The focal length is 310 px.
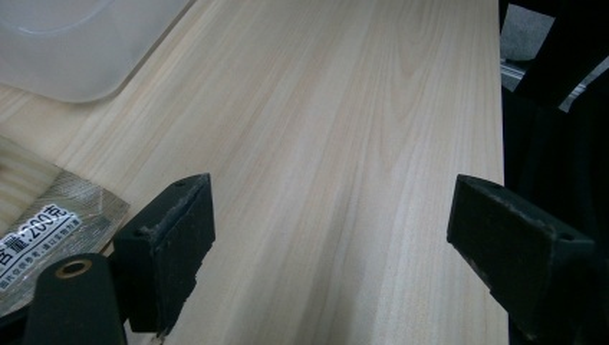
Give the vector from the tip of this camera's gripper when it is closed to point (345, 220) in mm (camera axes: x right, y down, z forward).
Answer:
(11, 17, 45)

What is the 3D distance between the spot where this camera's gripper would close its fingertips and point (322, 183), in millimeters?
54

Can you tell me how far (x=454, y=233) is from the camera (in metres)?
0.09

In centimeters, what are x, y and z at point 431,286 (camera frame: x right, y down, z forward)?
(6.1, 5.4, 14.8)

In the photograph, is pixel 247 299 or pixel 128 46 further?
pixel 128 46

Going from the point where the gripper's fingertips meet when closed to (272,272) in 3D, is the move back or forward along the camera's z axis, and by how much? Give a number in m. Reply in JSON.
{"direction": "forward", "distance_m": 0.028}

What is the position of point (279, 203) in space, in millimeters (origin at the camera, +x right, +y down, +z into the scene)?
(-13, 15, 158)

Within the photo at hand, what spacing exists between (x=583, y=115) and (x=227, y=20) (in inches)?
12.86

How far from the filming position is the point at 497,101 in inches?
8.62

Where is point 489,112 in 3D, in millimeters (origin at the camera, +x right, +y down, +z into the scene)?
(126, -41, 212)

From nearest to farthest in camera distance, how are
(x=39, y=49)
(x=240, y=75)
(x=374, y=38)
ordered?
(x=39, y=49)
(x=240, y=75)
(x=374, y=38)

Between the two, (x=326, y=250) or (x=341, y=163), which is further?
(x=341, y=163)

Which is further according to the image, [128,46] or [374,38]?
[374,38]

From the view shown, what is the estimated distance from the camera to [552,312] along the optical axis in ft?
0.21

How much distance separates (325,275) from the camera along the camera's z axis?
144 millimetres

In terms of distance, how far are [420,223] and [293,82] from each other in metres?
0.11

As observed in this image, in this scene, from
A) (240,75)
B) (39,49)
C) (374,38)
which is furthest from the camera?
(374,38)

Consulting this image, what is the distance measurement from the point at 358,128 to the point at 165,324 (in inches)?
5.95

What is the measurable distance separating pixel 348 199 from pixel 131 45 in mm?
143

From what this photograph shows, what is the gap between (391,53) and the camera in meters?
0.23

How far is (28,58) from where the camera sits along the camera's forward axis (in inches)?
4.98

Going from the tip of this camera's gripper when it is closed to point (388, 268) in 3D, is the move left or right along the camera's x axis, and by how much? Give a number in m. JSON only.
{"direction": "right", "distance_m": 0.031}

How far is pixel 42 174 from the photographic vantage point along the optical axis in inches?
5.32

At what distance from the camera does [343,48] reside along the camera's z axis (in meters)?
0.22

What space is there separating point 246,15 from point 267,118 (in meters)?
0.10

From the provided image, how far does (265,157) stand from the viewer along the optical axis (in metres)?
0.17

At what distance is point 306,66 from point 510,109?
0.25 meters
